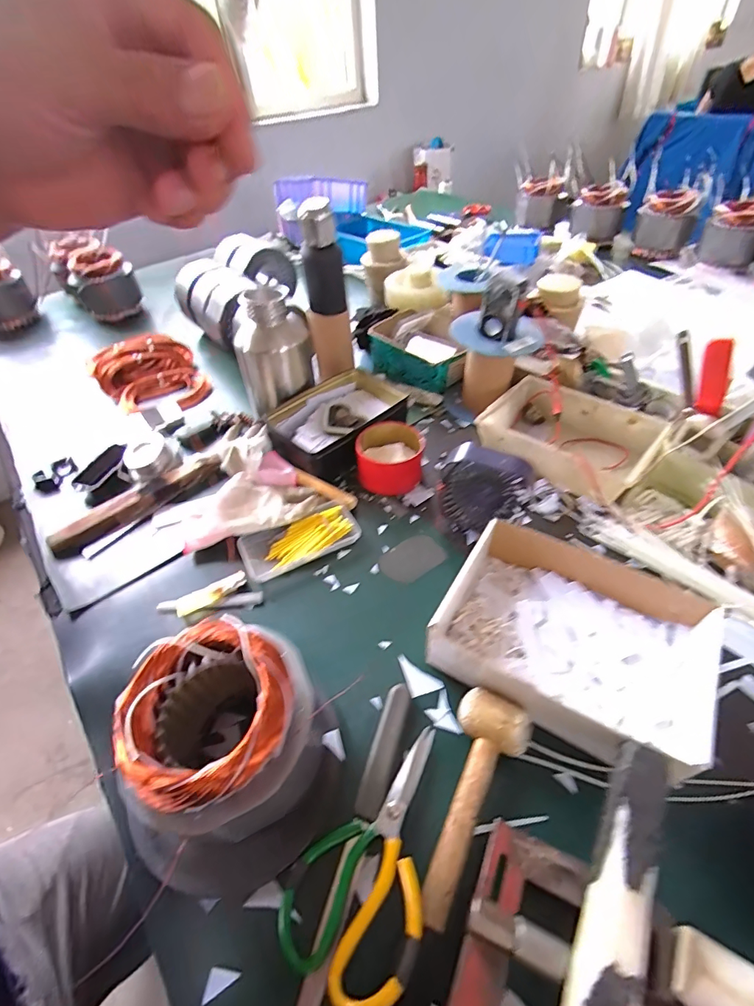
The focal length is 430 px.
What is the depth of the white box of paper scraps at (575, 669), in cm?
45.2
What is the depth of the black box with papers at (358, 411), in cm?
75.0
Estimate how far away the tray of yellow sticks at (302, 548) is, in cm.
59.9
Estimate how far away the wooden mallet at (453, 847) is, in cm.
37.5
